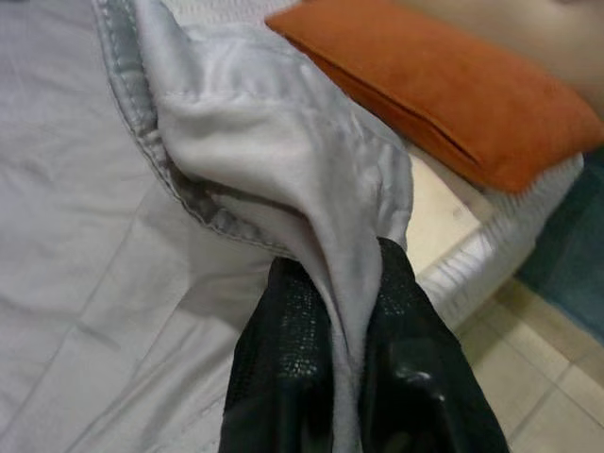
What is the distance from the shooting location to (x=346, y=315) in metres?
0.060

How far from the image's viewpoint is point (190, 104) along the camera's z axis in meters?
0.082

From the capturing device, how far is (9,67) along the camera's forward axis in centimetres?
60.0

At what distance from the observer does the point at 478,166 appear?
0.414 metres

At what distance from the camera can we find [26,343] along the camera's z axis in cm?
31.0

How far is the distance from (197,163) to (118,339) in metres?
0.293

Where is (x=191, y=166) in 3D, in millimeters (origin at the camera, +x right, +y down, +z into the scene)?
(-24, -12, 79)

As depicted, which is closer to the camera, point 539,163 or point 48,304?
point 48,304

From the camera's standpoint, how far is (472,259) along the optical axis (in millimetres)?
451

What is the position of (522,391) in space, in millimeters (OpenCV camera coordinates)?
(468, 359, 822)

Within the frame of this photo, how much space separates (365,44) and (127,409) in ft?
1.618

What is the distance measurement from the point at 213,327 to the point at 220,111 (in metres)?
0.291

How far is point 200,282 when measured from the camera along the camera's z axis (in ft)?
1.171

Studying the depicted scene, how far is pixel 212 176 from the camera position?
78 mm

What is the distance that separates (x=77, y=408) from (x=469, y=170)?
43.5 cm

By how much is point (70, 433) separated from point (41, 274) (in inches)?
6.17

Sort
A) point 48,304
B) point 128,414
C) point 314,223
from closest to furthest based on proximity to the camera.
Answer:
point 314,223
point 128,414
point 48,304

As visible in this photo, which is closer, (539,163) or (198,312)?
(198,312)

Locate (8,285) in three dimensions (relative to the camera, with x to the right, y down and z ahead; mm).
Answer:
(-273, 55, 348)

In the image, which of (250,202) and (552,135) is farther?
(552,135)

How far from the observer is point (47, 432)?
26.9 cm

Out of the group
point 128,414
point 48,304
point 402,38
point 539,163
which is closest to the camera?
point 128,414

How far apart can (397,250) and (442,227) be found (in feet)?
1.321
